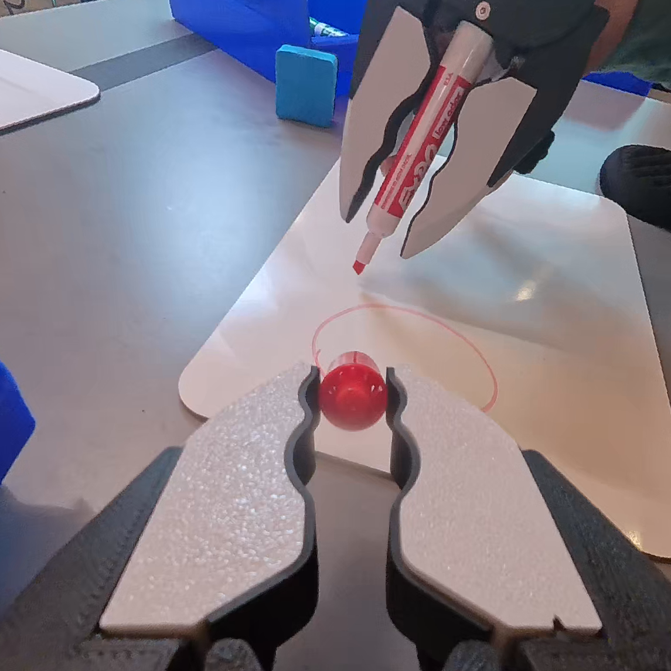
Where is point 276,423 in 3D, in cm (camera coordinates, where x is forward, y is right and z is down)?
(10.1, -1.2, 2.0)

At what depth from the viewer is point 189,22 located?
0.600 meters

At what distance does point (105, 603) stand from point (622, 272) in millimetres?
356

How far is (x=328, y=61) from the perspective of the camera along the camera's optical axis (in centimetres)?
41.1

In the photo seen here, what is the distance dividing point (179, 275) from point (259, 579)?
0.752ft

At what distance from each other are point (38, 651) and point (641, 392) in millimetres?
269

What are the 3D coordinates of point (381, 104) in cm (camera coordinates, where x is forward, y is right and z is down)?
(24.0, 2.3, -10.6)

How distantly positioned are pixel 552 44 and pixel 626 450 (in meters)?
0.177

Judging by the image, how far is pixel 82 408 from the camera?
0.651 feet

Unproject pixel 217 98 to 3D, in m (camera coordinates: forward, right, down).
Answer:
(0.462, -0.103, -0.204)

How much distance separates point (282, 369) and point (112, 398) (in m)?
0.074

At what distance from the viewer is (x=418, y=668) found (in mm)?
136

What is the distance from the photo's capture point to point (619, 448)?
0.687 feet

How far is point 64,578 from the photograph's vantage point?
0.217ft

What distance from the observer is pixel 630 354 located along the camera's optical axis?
0.853 feet

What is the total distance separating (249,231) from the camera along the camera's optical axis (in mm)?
312

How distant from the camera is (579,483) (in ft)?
0.631
